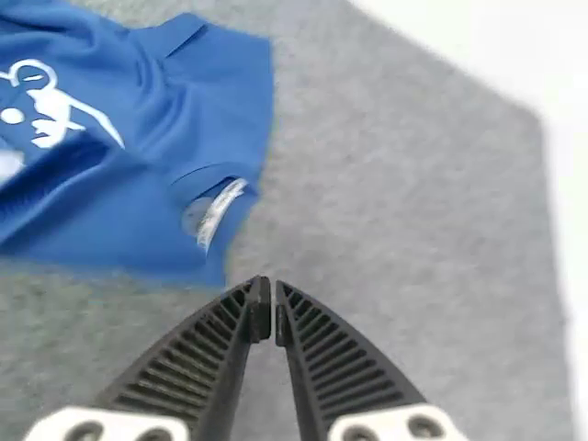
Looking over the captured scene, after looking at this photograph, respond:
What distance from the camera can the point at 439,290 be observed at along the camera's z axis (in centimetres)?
40.4

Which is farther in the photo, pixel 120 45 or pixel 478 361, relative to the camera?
pixel 478 361

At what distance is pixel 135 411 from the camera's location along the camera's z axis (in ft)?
0.256

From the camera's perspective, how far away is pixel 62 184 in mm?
265

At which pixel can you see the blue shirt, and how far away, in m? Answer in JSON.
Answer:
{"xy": [118, 156], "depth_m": 0.293}

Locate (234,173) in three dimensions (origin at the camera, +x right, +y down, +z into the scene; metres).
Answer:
(-0.057, -0.040, 0.344)

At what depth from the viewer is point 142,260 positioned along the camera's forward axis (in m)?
0.281

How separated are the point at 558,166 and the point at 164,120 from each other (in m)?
0.502

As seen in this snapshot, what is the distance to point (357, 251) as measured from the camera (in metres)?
0.376

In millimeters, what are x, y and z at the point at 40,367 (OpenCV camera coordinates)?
(-159, 89, 252)

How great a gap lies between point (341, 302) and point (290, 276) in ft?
0.166

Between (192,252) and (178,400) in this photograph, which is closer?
(178,400)

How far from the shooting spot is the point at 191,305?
0.984 feet

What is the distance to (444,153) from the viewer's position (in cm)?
46.9

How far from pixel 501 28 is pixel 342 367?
551mm

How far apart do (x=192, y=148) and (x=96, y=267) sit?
0.116m

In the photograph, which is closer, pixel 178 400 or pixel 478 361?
pixel 178 400

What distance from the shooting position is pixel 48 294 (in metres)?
0.265
